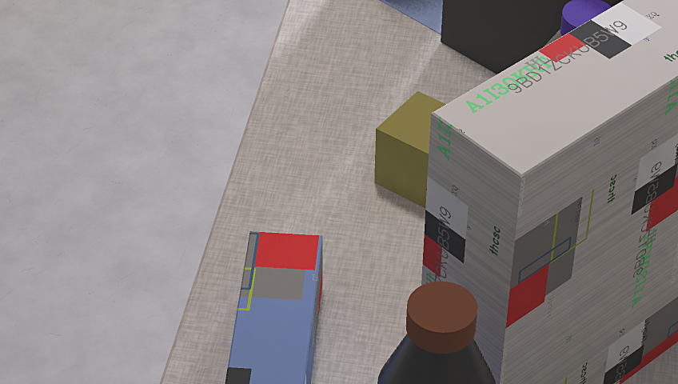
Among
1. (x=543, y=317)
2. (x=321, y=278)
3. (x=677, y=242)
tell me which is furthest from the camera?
(x=321, y=278)

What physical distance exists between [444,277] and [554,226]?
6.7cm

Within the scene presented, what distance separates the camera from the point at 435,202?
0.815 m

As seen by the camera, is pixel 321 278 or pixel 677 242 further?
pixel 321 278

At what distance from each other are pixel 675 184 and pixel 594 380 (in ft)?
0.395

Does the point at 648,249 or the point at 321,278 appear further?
the point at 321,278

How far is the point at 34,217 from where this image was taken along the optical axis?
223.8 centimetres

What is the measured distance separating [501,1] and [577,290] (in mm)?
298

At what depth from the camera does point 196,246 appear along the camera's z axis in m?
2.202

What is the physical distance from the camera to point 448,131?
0.780 meters

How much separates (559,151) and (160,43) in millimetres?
1779

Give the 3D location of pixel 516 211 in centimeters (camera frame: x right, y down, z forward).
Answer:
(7.7, 0.8, 76.8)

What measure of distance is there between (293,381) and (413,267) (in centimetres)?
14.2

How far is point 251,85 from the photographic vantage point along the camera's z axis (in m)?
2.433

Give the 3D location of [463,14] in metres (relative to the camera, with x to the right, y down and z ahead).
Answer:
(0.079, -0.113, 1.128)

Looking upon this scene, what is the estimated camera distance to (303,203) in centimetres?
104.6

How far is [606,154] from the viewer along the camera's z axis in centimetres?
79.5

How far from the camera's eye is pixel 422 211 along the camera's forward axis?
3.417 feet

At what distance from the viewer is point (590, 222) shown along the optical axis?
2.689 ft

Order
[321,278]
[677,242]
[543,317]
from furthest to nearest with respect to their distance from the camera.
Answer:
[321,278] → [677,242] → [543,317]

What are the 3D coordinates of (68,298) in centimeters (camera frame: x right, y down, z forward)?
(-32.6, 12.8, 213.4)
